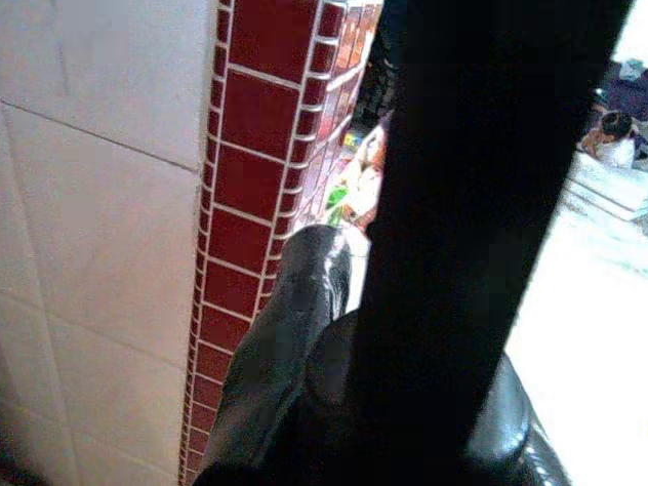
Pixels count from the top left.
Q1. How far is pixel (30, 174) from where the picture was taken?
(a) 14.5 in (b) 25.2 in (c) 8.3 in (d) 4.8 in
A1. a

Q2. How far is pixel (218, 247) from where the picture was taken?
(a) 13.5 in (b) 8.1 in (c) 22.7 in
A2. a

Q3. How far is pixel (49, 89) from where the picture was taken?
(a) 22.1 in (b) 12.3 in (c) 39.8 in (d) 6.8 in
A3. b

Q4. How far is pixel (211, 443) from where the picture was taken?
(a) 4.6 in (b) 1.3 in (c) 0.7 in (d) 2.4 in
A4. d

